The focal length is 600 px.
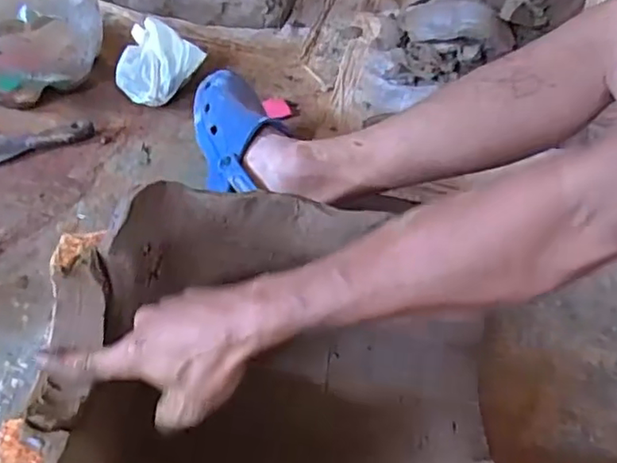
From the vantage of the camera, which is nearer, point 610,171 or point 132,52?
point 610,171

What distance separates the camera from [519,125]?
599 mm

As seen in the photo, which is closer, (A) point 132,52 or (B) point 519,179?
(B) point 519,179

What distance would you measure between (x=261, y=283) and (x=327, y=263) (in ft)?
0.16

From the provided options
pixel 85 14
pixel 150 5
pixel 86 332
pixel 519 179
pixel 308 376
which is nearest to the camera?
pixel 519 179

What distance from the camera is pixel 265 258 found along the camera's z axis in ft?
1.73

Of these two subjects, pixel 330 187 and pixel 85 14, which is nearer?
pixel 330 187

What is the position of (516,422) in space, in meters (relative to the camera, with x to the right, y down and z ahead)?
(0.186, 0.170, 0.574)

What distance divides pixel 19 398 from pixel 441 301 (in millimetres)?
403

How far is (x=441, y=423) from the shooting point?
50.6 centimetres

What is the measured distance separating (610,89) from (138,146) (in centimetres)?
55.1

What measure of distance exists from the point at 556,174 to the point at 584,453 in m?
0.31

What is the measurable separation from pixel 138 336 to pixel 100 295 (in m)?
0.06

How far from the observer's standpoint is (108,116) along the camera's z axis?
824 mm

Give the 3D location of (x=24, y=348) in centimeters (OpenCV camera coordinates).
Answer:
(-28.2, 11.5, 58.1)

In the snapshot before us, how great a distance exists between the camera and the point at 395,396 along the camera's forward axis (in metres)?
0.53

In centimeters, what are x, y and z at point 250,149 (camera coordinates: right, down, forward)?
(-6.4, -9.0, 64.2)

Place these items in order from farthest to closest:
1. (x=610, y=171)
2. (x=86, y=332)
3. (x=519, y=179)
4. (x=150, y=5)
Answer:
1. (x=150, y=5)
2. (x=86, y=332)
3. (x=519, y=179)
4. (x=610, y=171)

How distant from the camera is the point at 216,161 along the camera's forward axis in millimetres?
657

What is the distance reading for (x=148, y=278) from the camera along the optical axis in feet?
1.62

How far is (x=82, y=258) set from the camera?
1.521 ft

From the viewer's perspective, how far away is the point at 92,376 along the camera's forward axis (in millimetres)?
447

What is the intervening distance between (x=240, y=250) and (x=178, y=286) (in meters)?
0.06
